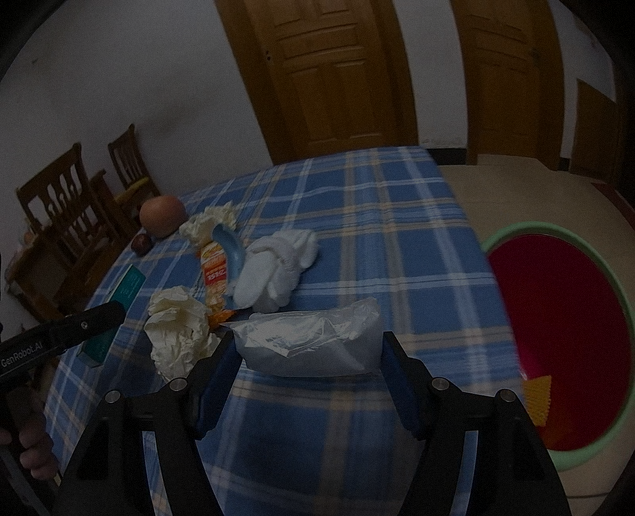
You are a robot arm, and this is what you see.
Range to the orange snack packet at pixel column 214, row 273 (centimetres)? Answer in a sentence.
It's roughly 20.5 cm from the lens.
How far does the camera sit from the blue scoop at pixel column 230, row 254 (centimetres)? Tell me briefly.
About 20.0 cm.
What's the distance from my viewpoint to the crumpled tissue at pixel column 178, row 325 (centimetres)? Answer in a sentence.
Its depth is about 13.7 cm.
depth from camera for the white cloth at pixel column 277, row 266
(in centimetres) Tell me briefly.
17.2 cm.
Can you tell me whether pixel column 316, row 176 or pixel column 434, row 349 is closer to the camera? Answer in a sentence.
Pretty sure it's pixel column 434, row 349.
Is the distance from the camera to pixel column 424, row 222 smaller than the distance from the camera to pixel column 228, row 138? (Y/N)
Y
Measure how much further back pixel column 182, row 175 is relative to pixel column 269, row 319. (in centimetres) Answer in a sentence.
Pixel column 182, row 175 is 151.3 cm farther back.
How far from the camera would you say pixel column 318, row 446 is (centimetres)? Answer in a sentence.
It's roughly 11.1 cm from the lens.
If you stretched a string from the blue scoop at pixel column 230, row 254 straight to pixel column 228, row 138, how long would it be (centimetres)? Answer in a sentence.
The distance is about 157.3 cm.
